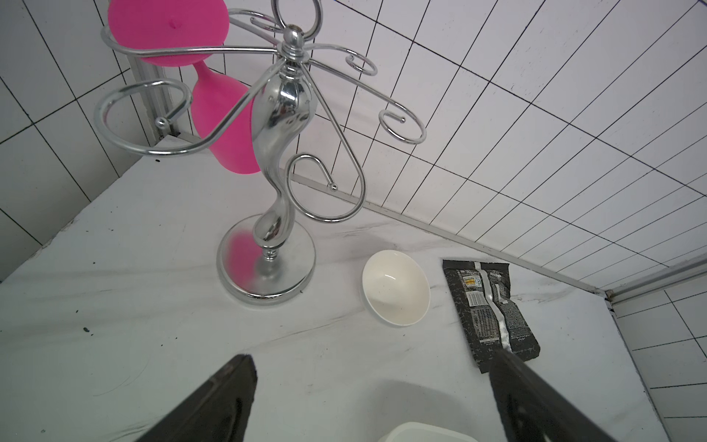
1. Under 7 in from the camera, the surface at (x=157, y=212)?
A: No
B: Yes
A: No
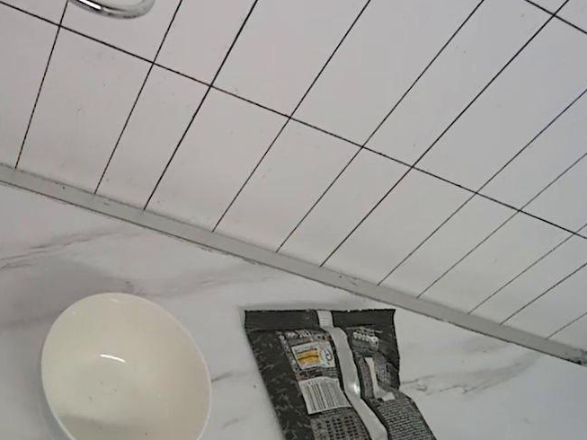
2. Under 38 in from the camera, the surface at (x=502, y=213)?
A: Yes
B: No
A: Yes
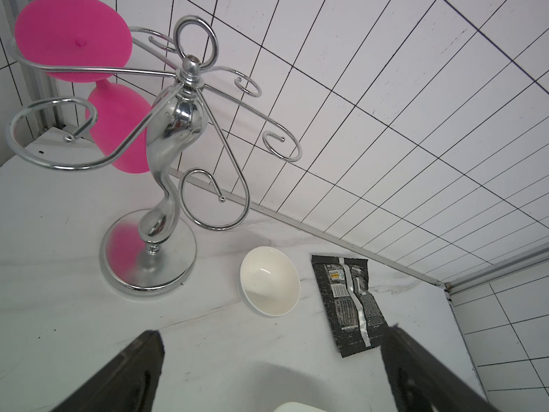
3. Under 7 in from the camera, the surface at (x=367, y=391)?
A: No
B: Yes
A: No
